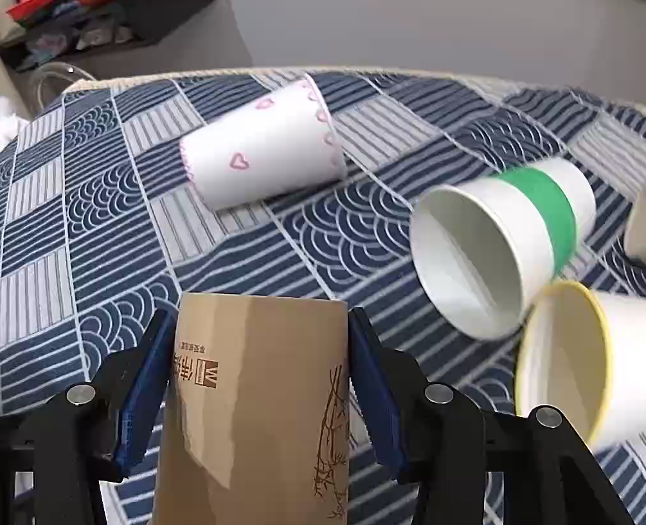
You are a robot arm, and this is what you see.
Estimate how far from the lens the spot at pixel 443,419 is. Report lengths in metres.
0.075 m
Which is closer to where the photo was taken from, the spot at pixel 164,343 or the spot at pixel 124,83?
The spot at pixel 164,343
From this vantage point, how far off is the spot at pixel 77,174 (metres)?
0.315 m
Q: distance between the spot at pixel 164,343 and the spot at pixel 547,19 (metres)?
0.957 m
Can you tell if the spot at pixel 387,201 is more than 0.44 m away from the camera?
No
